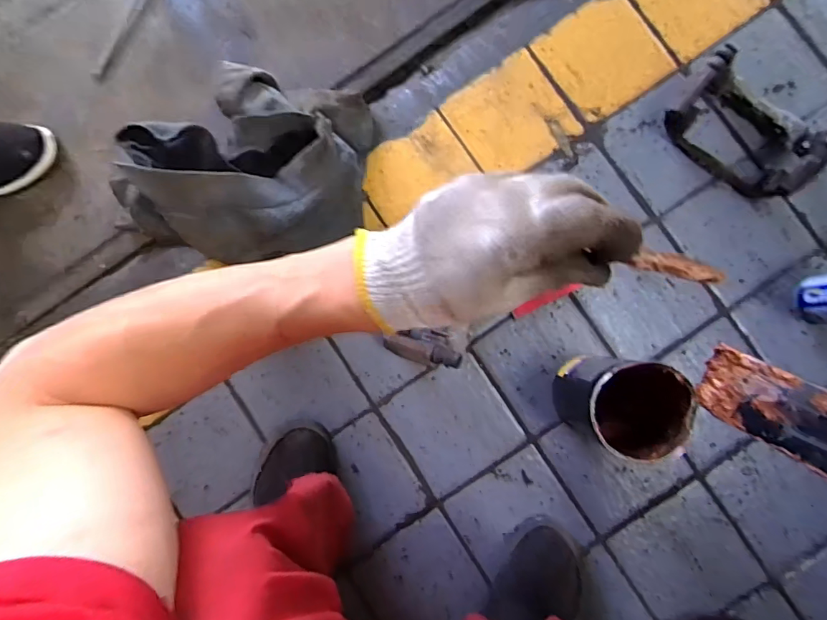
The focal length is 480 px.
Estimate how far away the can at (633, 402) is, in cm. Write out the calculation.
Edge pixels: (553, 405), (696, 405)
Actual span ≈ 16.5 cm
Span in the image = 696 - 553 = 143 px
Distance from the camera = focal length · actual span / span in the image = 480 · 16.5 / 143 = 55.4 cm
